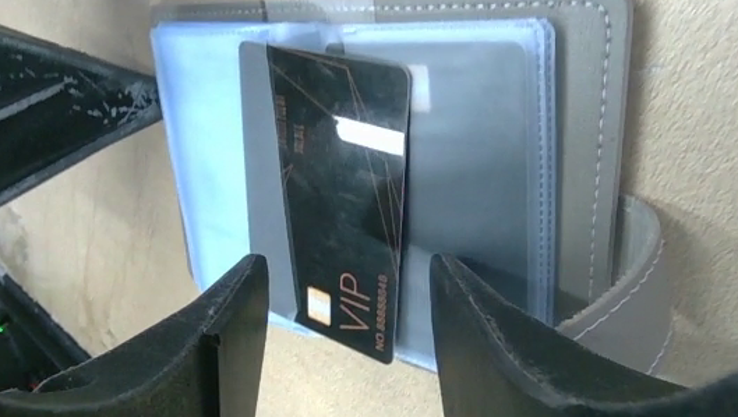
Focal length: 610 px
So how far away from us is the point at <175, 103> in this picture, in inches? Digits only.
7.5
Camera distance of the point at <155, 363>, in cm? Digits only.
8.0
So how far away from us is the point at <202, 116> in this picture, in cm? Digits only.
18.5
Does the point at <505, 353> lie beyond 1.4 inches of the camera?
yes
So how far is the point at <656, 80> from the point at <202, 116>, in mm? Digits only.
127
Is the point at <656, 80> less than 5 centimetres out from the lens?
no
